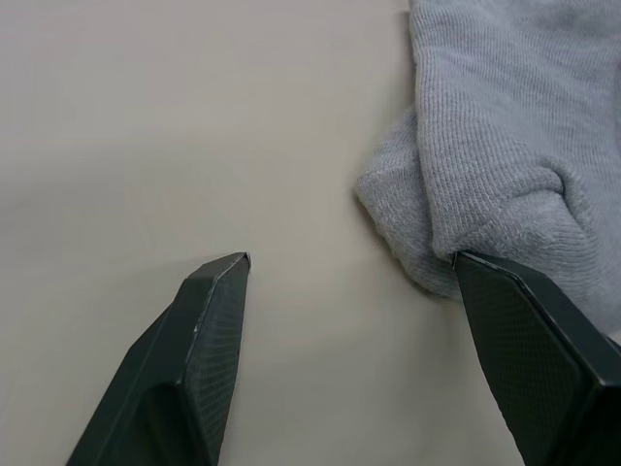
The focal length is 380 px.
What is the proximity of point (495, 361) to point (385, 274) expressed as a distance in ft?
0.123

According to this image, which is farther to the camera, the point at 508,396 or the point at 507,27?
the point at 507,27

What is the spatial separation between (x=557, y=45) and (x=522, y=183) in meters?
0.084

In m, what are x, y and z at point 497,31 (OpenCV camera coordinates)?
(0.063, -0.068, 0.128)

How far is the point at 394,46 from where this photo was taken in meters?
0.134

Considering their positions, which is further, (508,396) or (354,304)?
(354,304)

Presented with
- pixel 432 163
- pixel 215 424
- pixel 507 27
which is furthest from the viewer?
pixel 507 27

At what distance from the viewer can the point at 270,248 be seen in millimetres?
104

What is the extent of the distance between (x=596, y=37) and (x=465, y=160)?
3.91 inches

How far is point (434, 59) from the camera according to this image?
115mm

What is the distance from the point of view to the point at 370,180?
105 millimetres

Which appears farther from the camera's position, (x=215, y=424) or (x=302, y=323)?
(x=302, y=323)

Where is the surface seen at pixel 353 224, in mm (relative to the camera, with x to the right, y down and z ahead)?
(12, -2, 109)

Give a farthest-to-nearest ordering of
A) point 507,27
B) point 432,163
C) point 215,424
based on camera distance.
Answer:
point 507,27 → point 432,163 → point 215,424

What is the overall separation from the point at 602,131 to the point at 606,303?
0.202ft

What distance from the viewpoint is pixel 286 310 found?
10.0 centimetres

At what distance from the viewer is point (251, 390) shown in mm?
92

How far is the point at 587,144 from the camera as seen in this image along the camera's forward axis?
0.401 ft

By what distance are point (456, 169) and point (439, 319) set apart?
0.135 feet

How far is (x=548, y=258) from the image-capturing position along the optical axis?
8.9 cm

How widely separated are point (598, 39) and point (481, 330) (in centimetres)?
13.1

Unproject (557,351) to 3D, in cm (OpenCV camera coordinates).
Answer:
(3.9, 1.9, 6.0)

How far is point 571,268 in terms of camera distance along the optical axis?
92mm
